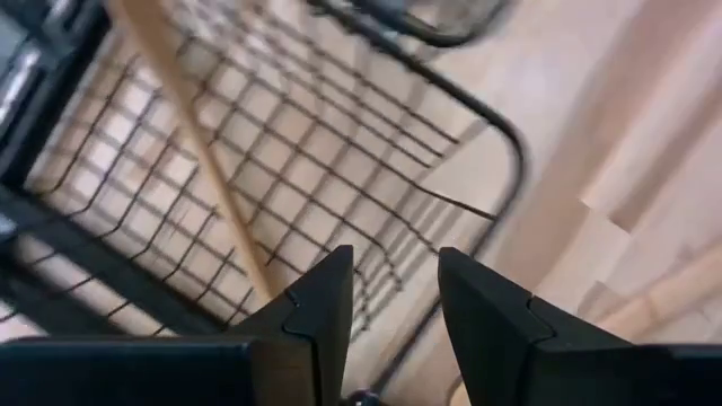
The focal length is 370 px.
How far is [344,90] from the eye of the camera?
0.868ft

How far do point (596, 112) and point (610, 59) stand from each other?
1.49 inches

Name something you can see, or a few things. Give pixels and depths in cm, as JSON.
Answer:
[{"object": "wooden handle", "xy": [193, 134], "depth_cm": 26.7}]

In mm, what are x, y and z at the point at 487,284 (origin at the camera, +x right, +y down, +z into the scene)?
(27, 17, 79)

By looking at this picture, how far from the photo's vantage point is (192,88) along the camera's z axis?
0.887 ft

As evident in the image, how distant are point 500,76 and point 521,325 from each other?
23.7cm

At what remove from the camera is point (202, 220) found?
0.276m

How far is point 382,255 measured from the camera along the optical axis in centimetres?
27.0

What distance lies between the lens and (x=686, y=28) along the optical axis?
24.9cm

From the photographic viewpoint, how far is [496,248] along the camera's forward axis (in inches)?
10.42

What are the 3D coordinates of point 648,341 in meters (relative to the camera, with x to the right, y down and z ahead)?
(0.206, 0.098, 0.261)

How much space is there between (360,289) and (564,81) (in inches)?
8.21

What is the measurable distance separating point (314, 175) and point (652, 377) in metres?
0.245

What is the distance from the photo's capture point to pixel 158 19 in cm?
26.6

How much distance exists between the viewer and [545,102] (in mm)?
257
